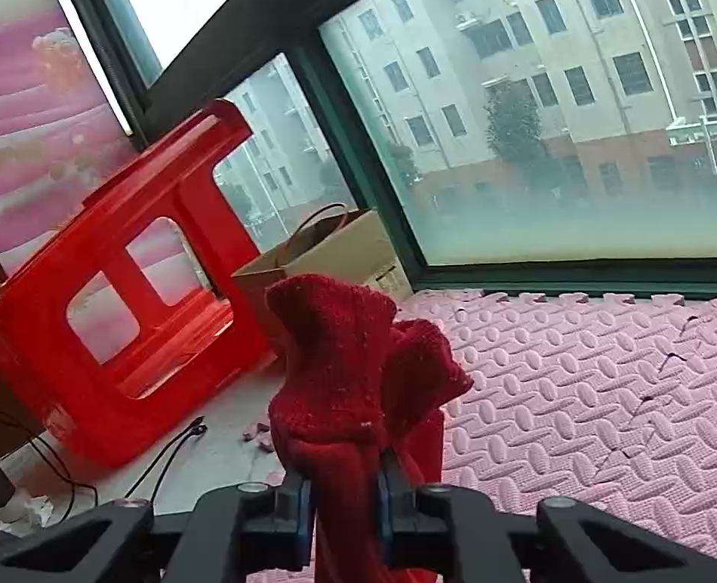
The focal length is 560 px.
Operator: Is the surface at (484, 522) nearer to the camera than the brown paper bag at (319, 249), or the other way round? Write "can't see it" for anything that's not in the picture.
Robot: the surface at (484, 522)
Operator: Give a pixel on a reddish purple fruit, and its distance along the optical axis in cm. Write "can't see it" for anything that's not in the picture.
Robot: can't see it
